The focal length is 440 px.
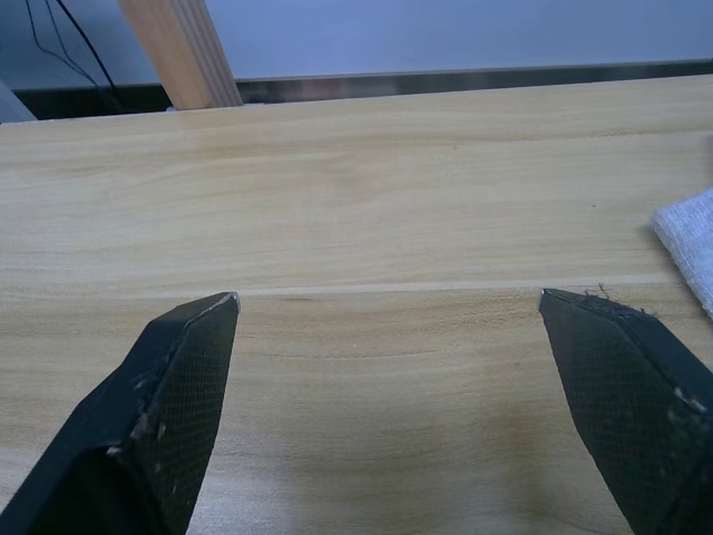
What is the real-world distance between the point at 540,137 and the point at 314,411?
139mm

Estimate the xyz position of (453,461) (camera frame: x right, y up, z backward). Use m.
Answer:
(0.028, -0.054, -0.117)

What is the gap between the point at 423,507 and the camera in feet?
0.370

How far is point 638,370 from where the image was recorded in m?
0.066

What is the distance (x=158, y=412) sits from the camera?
6.1 centimetres

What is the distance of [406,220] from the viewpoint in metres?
0.164

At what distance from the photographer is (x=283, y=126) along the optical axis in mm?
202

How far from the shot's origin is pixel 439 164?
6.98 inches

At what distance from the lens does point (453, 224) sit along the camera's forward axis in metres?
0.160

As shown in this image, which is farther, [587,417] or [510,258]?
[510,258]

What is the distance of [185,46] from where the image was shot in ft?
0.661

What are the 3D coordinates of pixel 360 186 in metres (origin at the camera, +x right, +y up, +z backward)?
(0.004, 0.030, -0.176)

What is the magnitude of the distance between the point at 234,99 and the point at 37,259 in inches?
4.96

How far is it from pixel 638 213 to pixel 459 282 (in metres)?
0.071

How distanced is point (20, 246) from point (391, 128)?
0.166 metres

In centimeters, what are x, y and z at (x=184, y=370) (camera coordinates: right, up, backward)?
(-2.6, -1.7, -7.0)

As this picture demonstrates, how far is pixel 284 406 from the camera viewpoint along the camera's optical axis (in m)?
0.131

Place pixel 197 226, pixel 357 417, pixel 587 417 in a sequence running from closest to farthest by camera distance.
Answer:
pixel 587 417 < pixel 357 417 < pixel 197 226

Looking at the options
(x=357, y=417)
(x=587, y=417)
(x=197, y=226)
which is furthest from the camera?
(x=197, y=226)

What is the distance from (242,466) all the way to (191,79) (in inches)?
7.03

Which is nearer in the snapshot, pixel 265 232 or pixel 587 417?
pixel 587 417

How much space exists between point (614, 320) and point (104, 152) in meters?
0.222
